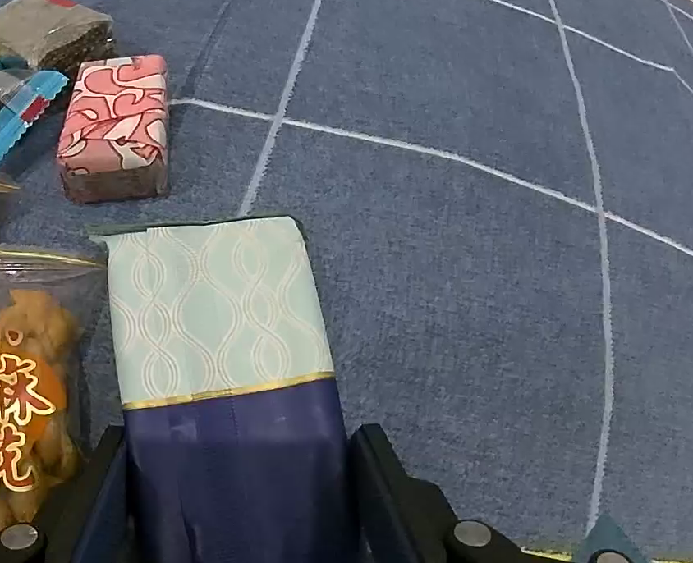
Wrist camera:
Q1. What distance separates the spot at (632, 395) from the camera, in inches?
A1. About 5.7 inches from the camera.

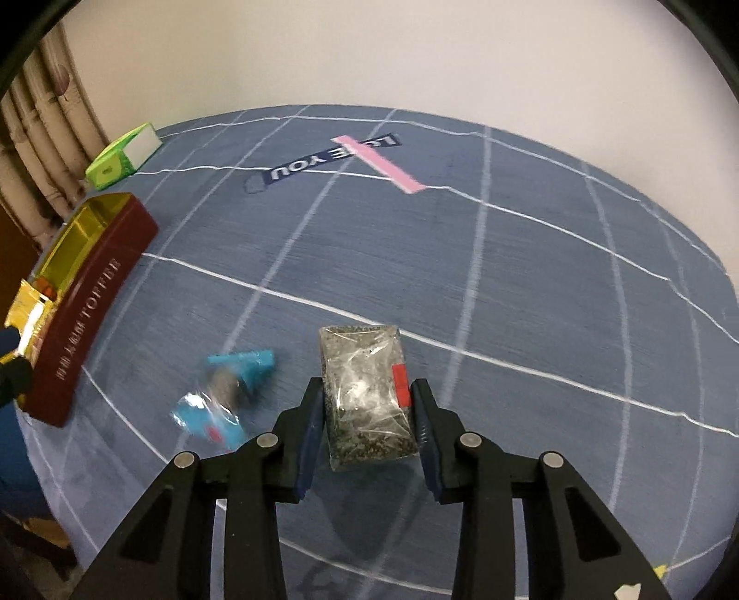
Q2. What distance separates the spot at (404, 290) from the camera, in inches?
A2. About 6.4 inches from the camera.

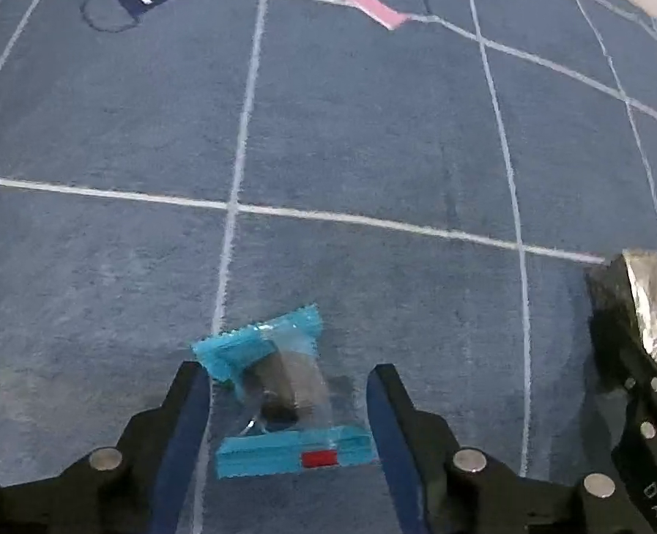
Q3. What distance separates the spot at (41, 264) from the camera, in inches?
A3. About 5.5 inches from the camera.

